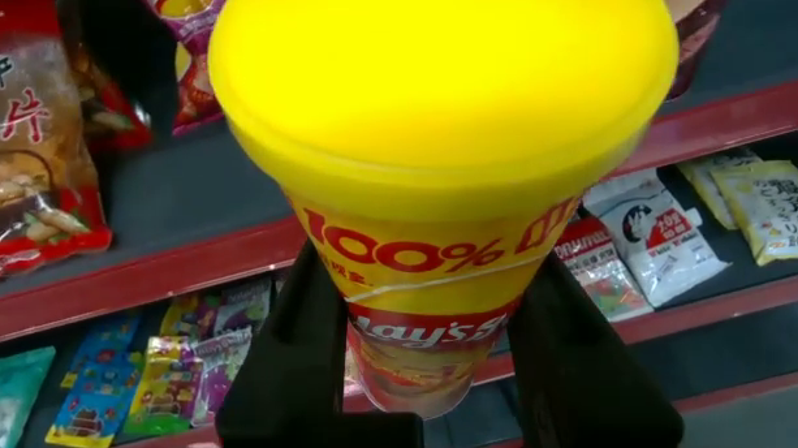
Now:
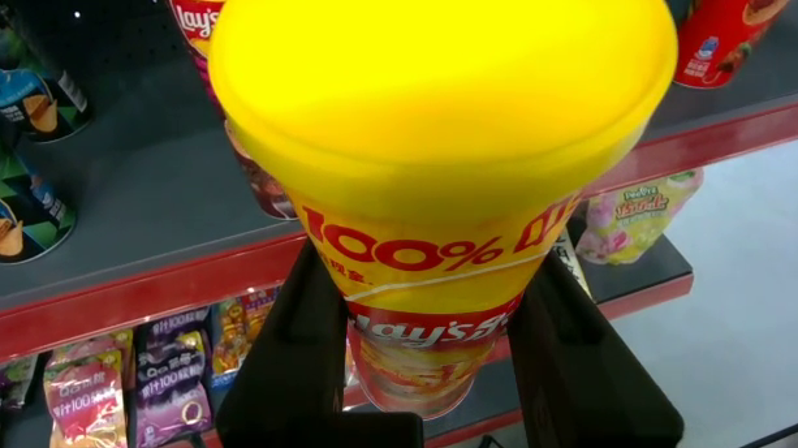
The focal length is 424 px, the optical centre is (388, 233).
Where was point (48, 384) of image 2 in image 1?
hidden
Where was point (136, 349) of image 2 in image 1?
hidden
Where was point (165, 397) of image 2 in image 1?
hidden
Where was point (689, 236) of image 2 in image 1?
out of view
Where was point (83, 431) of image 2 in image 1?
hidden
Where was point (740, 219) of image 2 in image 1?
out of view
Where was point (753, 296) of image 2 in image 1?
out of view
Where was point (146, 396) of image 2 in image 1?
hidden
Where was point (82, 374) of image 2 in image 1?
hidden
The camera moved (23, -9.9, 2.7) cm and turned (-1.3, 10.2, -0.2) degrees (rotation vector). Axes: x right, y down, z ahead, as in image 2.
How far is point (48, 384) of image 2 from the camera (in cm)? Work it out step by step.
Same point in image 1: hidden, so can't triangulate
Depth by eye: about 65.7 cm
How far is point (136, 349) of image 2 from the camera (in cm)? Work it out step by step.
Same point in image 1: hidden, so can't triangulate
Depth by eye: about 70.7 cm
